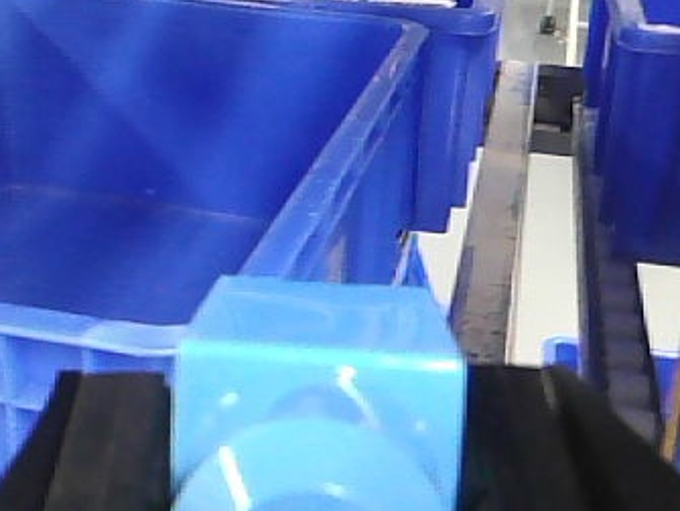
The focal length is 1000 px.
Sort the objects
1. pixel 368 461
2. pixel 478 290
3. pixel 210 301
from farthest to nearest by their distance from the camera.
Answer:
pixel 478 290 > pixel 210 301 > pixel 368 461

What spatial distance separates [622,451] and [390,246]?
1.753 ft

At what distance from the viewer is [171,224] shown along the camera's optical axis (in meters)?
0.70

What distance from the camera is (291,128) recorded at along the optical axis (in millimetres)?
680

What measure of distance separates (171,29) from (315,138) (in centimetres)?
12.3

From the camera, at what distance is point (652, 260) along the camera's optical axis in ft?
2.31

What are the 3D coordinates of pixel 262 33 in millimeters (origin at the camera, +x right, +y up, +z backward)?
(-51, 147, -653)

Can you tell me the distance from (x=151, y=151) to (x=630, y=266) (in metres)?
0.34

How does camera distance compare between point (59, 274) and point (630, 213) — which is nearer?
point (59, 274)

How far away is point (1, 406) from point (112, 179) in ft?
1.47

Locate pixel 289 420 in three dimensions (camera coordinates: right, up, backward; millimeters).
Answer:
(-5, -16, -97)

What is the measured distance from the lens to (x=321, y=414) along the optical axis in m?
0.10

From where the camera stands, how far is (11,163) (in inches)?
28.58

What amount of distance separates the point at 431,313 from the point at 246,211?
1.980ft

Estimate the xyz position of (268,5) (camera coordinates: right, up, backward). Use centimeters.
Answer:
(-4.7, 16.6, -65.1)

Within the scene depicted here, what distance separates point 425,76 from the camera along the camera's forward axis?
0.66 m

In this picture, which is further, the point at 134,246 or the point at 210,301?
the point at 134,246

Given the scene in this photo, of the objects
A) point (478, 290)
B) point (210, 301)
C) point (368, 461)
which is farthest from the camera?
point (478, 290)

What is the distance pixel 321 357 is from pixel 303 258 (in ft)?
0.82

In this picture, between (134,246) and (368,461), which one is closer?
(368,461)

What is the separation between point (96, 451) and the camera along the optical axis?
3.86 inches

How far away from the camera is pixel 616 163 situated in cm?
68.8

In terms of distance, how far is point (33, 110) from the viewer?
0.71 metres
